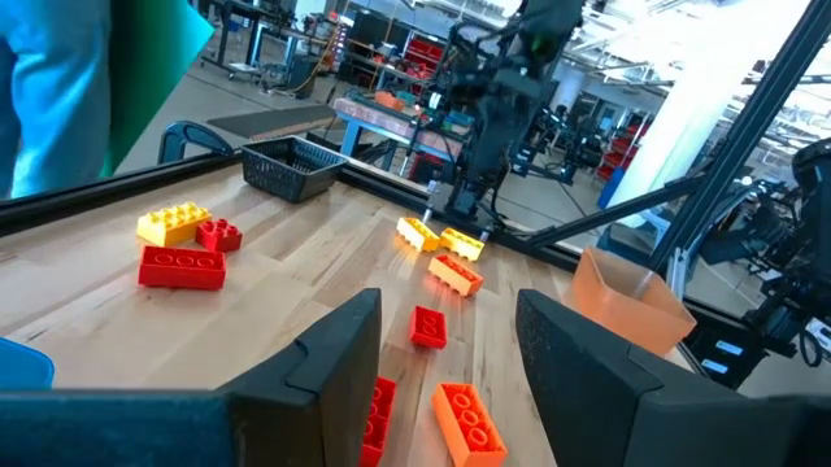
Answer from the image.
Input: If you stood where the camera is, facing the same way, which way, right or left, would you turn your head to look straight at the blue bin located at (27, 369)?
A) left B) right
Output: A
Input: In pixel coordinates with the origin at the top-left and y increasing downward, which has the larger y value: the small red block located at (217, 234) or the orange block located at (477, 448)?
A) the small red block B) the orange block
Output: B
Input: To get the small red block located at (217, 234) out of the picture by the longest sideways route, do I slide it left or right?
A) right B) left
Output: A
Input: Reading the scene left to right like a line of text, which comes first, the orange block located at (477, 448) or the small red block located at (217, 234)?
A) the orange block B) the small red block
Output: B
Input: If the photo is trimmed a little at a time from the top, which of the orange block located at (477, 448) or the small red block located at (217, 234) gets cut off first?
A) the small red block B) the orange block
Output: A
